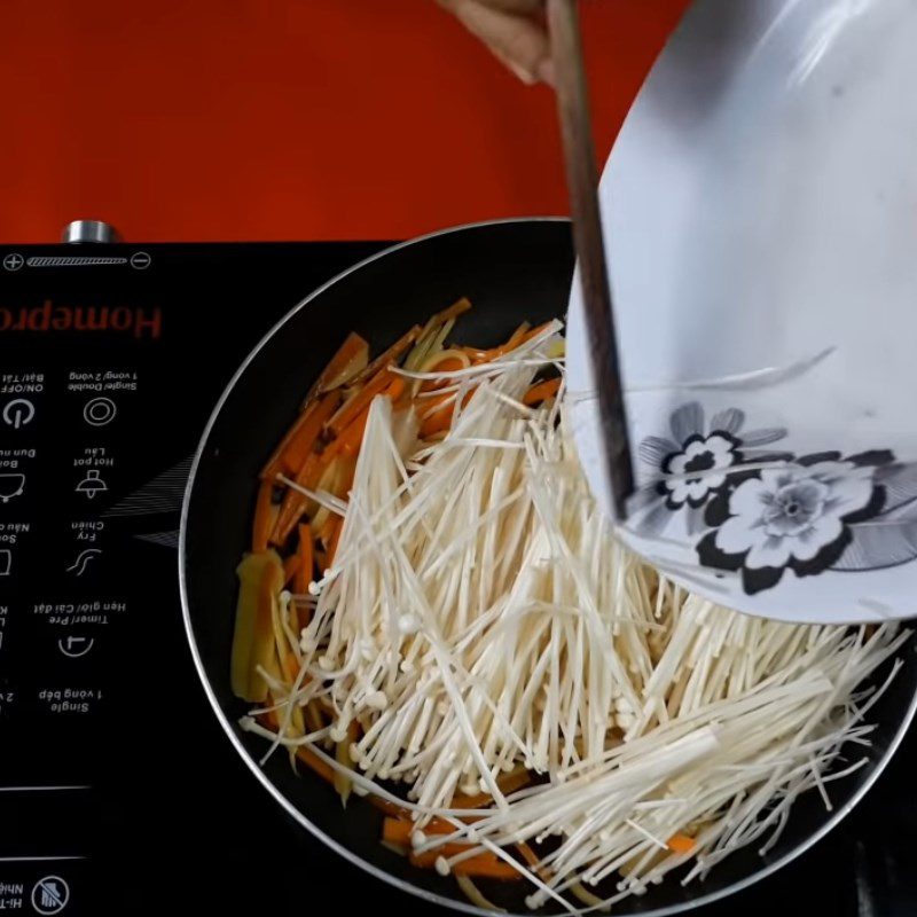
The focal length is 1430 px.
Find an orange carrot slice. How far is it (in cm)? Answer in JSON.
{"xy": [308, 433], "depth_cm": 53.1}
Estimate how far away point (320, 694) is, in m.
0.49
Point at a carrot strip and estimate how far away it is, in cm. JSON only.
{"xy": [467, 865], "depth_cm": 47.6}
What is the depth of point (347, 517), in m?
0.51
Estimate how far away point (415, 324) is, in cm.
55.1
